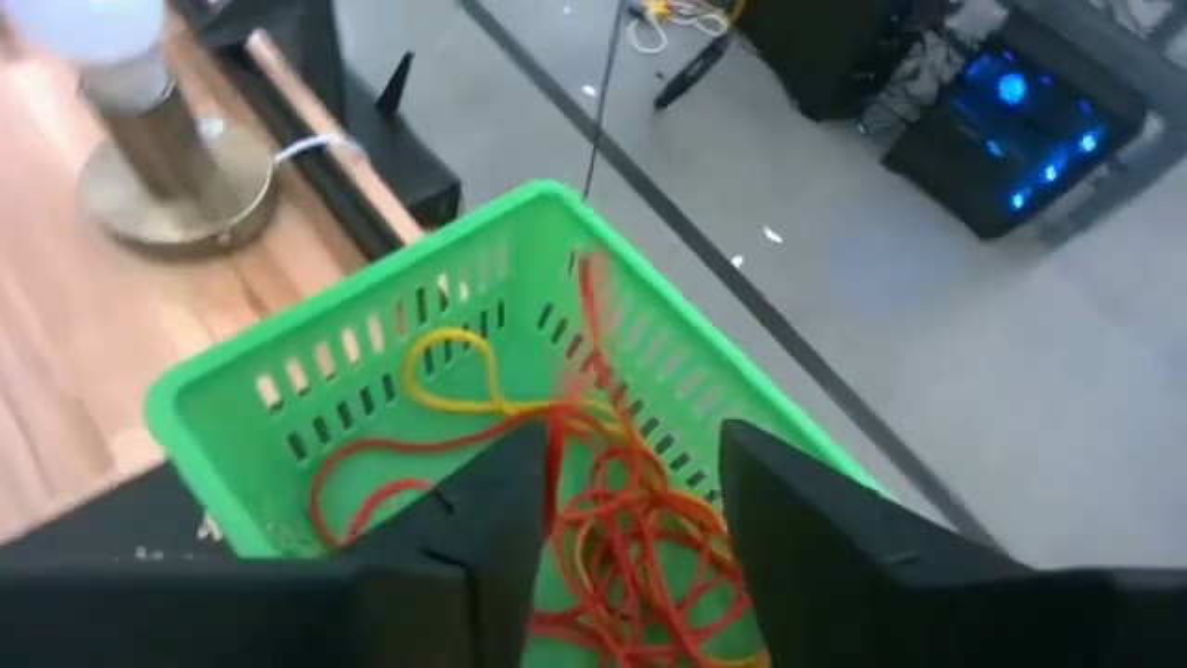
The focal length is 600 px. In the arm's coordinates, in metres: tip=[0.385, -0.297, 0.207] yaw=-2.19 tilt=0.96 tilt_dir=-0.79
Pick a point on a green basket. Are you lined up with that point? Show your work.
Green basket: pixel (353, 362)
Going straight down, the gripper lands at: (561, 544)
Gap right in the picture: about -0.062 m
Gap up in the picture: about 0.035 m
Picture right, in the arm's axes = (cos(yaw), sin(yaw)) = (cos(-2.19), sin(-2.19)) = (-0.580, -0.814)
Picture up, in the arm's axes = (-sin(yaw), cos(yaw)) = (0.814, -0.580)
Move = gap right * picture right + gap up * picture up = -0.062 * (-0.580, -0.814) + 0.035 * (0.814, -0.580) = (0.064, 0.030) m
New position = tip + move = (0.385, -0.297) + (0.064, 0.030) = (0.449, -0.267) m
Distance to move = sqrt(0.064^2 + 0.030^2) = 0.071 m
Lined up (within 0.02 m)? 0.071 >= 0.02, so no
